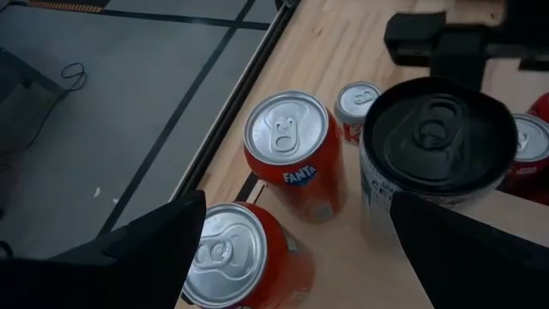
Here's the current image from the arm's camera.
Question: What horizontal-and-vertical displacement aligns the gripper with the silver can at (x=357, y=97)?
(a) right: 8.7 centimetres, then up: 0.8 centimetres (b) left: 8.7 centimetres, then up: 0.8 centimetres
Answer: a

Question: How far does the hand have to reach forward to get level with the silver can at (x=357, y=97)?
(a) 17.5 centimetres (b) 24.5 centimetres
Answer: b

